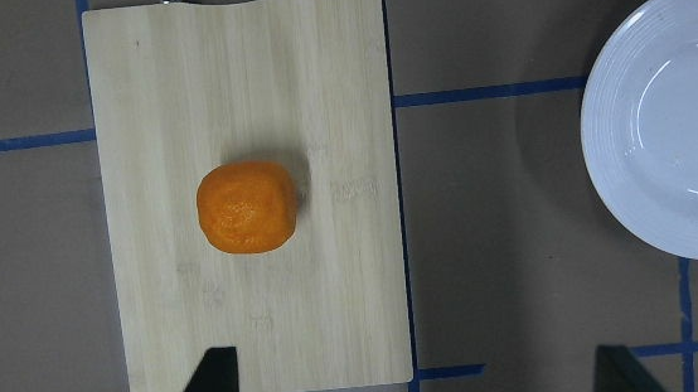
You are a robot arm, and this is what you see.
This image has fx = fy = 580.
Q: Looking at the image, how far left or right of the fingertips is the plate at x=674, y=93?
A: right 23.6 centimetres
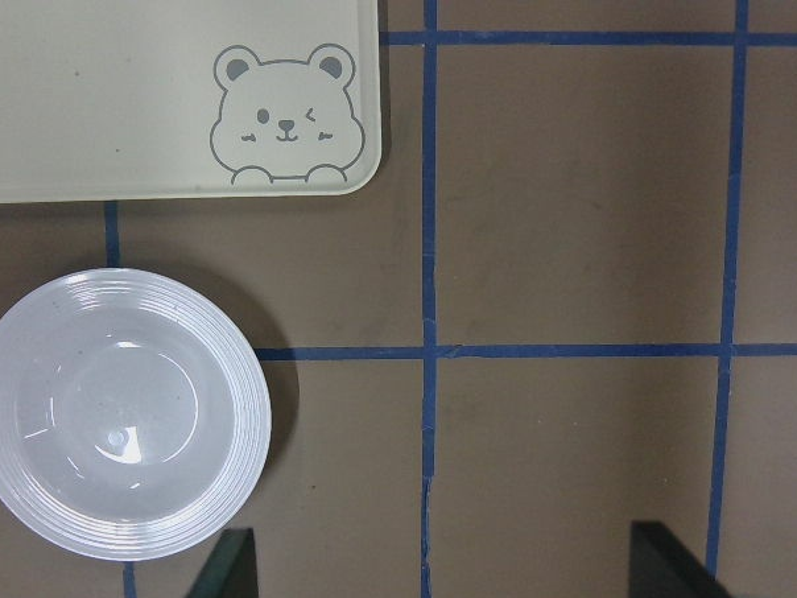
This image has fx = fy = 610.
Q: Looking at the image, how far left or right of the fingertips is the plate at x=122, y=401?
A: left 22.5 centimetres
